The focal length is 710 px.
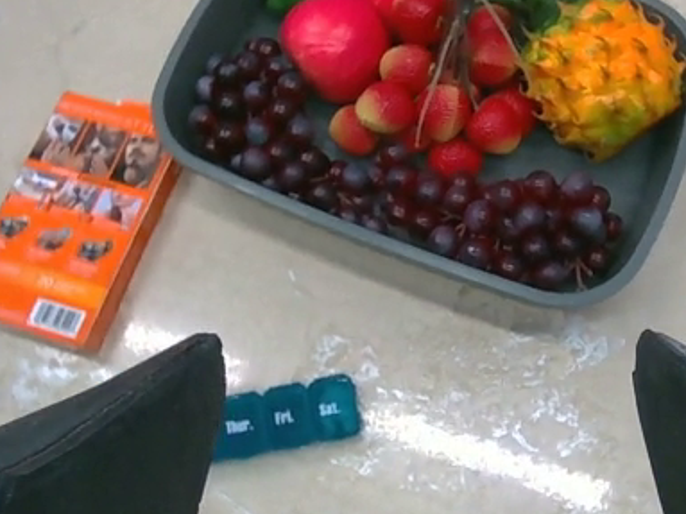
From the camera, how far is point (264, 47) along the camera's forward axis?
0.529 m

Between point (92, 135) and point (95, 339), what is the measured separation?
150mm

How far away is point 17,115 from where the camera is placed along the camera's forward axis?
0.579 meters

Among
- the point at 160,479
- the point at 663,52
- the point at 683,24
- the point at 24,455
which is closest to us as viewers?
the point at 24,455

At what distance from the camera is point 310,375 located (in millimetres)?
480

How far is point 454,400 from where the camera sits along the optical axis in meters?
0.463

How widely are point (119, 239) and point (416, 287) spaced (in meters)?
0.206

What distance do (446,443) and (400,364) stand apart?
0.061 metres

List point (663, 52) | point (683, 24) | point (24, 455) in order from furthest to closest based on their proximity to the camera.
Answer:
point (683, 24)
point (663, 52)
point (24, 455)

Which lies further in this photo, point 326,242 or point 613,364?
point 326,242

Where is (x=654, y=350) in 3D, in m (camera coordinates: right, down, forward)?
(0.060, 0.018, 0.130)

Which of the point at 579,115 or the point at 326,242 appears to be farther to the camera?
the point at 326,242

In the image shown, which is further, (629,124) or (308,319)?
(308,319)

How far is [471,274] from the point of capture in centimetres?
42.5

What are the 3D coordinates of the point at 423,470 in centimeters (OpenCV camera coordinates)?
(5.2, 13.7, 44.9)

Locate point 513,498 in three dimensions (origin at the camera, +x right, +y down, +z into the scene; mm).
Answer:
(108, 154, 436)

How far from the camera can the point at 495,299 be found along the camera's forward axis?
48.4 centimetres

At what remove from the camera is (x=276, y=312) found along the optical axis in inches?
19.60

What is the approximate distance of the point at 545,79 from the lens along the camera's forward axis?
0.462 m

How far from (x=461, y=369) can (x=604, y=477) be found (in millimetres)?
115

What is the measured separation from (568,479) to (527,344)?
91 mm

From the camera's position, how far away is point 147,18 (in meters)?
0.602

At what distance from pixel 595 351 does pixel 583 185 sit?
0.384 ft
